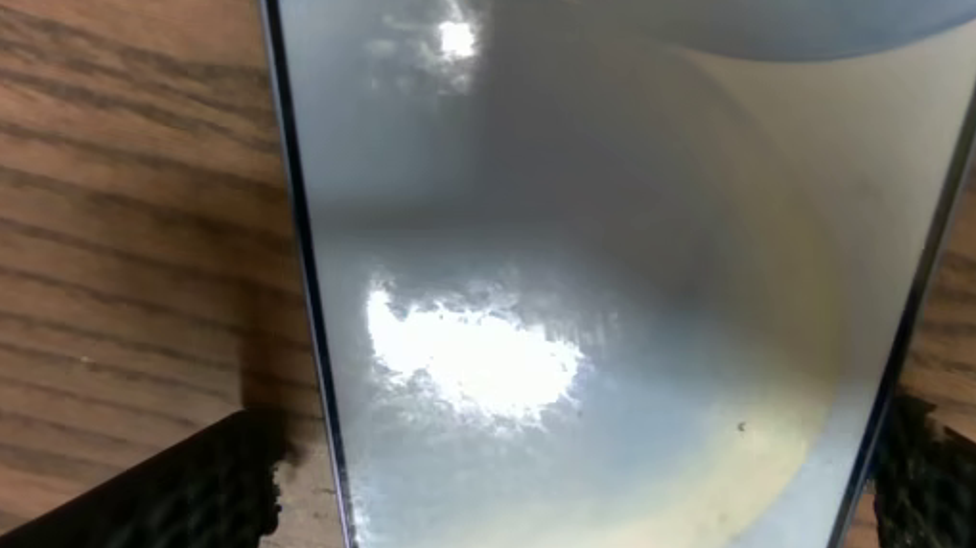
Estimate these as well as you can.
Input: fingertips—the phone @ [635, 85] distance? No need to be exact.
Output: 6 cm
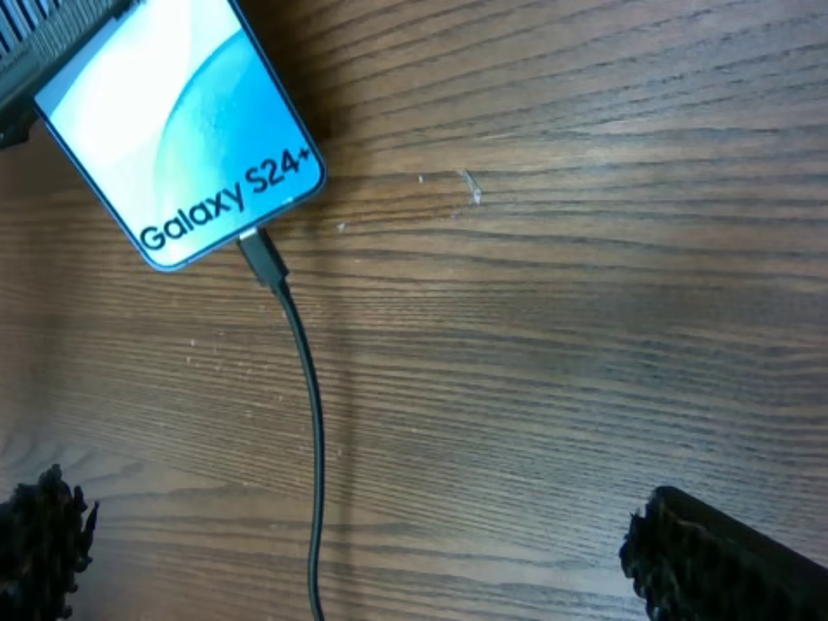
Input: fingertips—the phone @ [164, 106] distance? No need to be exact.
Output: 15 cm
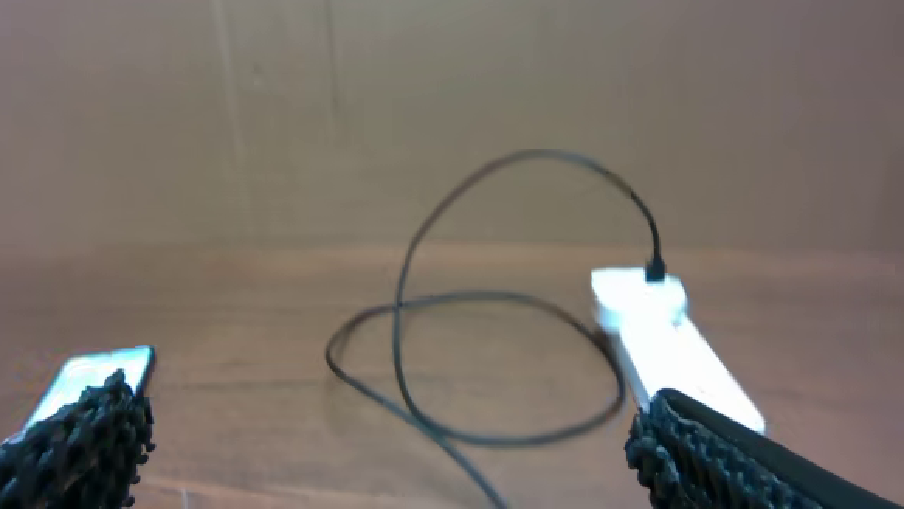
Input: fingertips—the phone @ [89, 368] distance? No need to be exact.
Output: 44 cm
